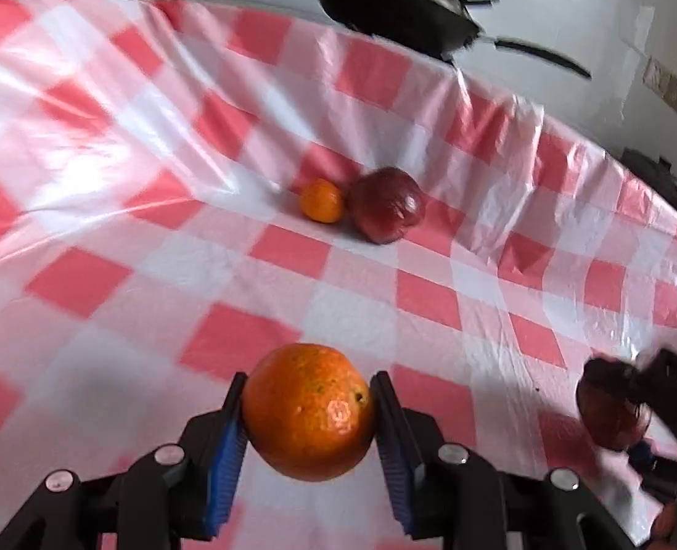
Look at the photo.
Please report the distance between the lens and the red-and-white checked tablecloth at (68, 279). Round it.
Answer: Its depth is about 19 centimetres.
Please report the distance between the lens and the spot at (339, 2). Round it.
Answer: Its depth is about 49 centimetres.
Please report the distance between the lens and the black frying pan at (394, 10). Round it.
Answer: Its depth is about 46 centimetres.
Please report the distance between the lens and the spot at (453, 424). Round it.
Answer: Its depth is about 20 centimetres.
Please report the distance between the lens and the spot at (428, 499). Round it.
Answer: Its depth is about 7 centimetres.
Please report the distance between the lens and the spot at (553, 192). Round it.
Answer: Its depth is about 33 centimetres.
